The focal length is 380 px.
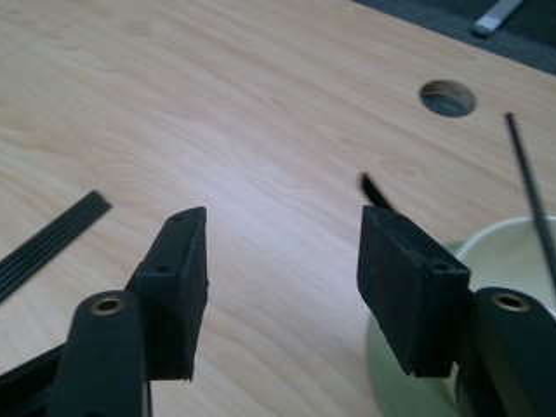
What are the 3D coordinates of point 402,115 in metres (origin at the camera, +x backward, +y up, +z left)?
(-0.338, 0.081, -0.108)

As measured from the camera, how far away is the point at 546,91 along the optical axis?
35.5 cm

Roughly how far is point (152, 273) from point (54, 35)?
0.45 m

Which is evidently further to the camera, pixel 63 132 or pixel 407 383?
pixel 63 132

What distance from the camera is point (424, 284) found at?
7.1cm

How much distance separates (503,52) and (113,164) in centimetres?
153.9

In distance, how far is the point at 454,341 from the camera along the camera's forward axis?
0.07 metres

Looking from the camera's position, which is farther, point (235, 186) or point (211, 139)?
point (211, 139)

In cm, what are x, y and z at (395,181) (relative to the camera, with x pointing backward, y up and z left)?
(-30.0, 2.1, -9.0)

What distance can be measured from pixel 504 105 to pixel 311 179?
191 mm

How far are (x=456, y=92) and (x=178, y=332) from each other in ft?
1.23

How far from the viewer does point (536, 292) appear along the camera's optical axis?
0.740 feet

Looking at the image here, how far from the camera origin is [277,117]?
0.34m

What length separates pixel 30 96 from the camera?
350mm

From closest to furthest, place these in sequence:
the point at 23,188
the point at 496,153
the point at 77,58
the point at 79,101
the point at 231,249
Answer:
1. the point at 231,249
2. the point at 23,188
3. the point at 496,153
4. the point at 79,101
5. the point at 77,58

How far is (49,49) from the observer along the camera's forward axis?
0.39 meters

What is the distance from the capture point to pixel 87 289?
249 mm
